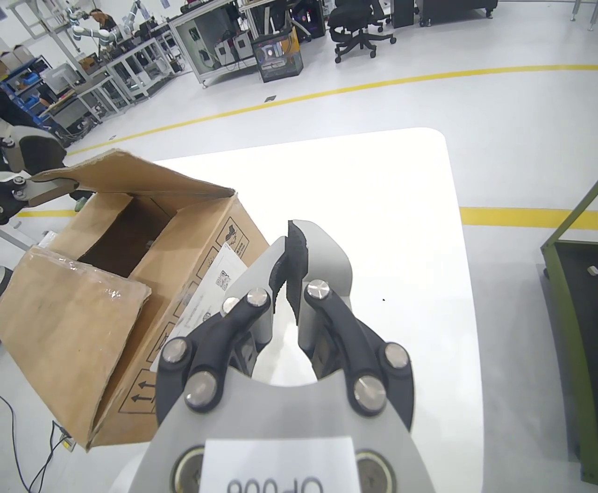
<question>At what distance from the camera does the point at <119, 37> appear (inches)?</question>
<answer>It's roughly 152.2 in from the lens.</answer>
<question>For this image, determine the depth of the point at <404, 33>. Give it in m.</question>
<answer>About 2.401 m.</answer>
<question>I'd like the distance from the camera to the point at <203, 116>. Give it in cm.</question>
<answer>261.7 cm from the camera.</answer>
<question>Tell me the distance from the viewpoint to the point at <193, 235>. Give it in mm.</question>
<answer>About 236 mm from the camera.</answer>
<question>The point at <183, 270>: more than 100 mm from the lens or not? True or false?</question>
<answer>True.</answer>
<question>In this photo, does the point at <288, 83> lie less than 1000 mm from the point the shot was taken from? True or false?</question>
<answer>False.</answer>
